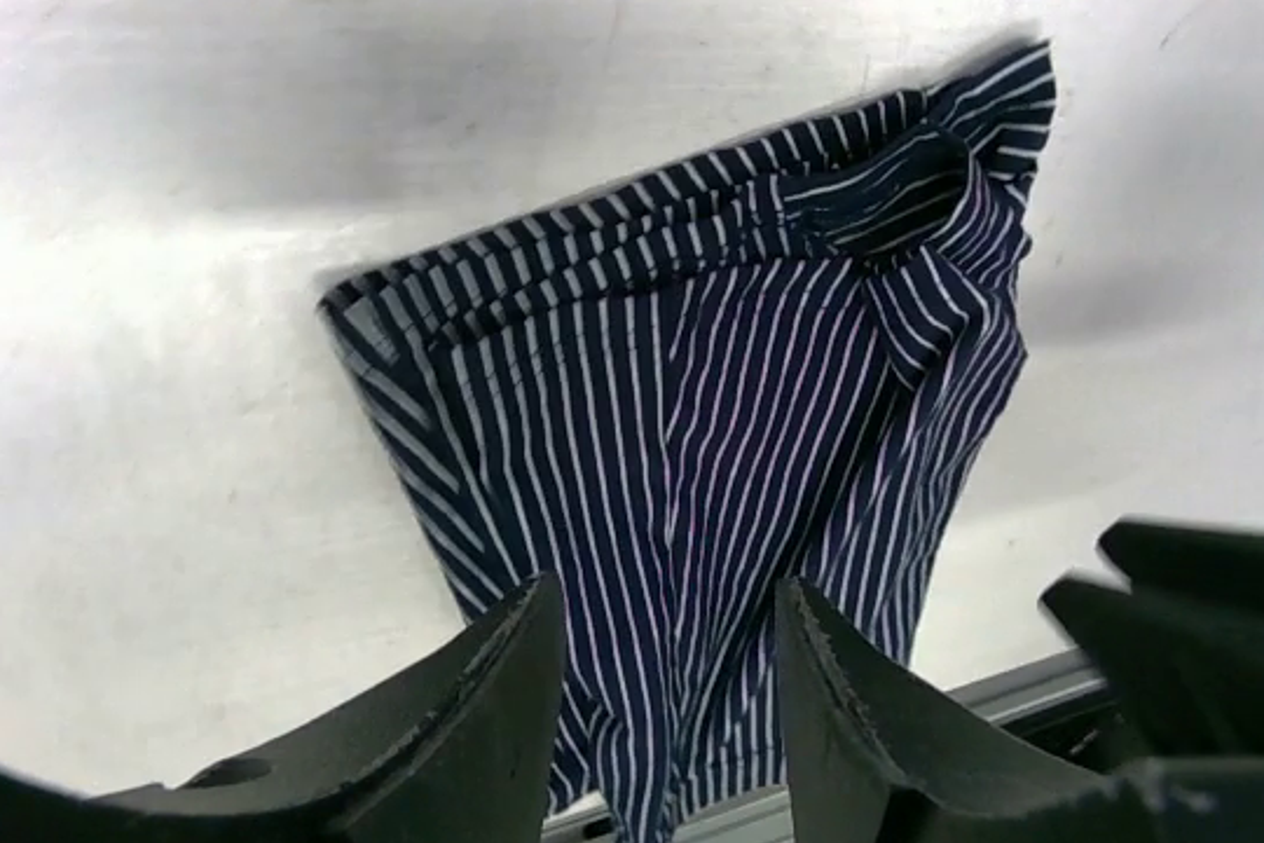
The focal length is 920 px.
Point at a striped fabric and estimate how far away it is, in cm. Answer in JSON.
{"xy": [712, 380], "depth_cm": 25.5}
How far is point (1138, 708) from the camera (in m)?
0.23
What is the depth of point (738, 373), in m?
0.26
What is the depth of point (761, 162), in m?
0.23
